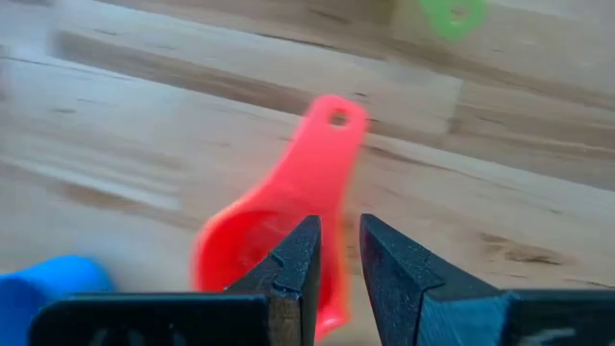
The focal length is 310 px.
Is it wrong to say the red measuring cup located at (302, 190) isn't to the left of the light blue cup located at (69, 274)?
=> no
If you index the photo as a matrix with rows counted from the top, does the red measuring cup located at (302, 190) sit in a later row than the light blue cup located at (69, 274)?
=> no
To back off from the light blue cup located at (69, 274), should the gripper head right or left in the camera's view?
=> right
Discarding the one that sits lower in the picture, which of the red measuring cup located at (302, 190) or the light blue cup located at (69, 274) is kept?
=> the red measuring cup
